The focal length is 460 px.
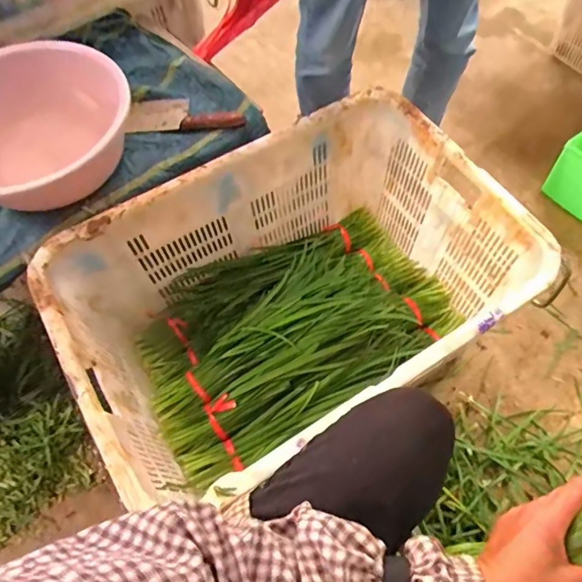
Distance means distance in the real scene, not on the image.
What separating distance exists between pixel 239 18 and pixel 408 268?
0.605 metres

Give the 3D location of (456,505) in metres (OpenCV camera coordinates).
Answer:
(0.302, 0.393, 0.793)

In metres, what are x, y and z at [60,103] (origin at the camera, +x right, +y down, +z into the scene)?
(-0.369, -0.299, 0.788)

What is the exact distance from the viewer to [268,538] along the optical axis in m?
0.350

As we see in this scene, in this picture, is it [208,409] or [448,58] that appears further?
[448,58]

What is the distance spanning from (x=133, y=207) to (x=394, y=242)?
53.9cm

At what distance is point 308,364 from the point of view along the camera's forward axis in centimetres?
76.9

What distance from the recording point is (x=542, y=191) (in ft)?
3.726

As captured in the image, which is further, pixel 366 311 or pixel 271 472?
pixel 366 311

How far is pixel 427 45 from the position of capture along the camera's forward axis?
870 millimetres

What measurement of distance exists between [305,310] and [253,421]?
214 mm

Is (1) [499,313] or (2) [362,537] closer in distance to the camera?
(2) [362,537]

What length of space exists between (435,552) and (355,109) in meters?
0.726

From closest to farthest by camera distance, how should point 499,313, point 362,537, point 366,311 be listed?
point 362,537 < point 499,313 < point 366,311

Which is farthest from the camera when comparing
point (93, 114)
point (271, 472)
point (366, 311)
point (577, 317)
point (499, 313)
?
point (577, 317)

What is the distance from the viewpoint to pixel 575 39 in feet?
4.216

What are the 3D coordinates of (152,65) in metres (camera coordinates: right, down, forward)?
(-0.272, -0.443, 0.961)

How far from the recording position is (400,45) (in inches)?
58.88

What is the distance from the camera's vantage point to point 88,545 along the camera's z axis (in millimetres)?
334

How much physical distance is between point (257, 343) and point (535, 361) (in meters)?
0.604

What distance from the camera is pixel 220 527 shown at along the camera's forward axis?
34.8cm

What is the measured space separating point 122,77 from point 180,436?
0.585m

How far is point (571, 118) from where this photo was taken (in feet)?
4.069
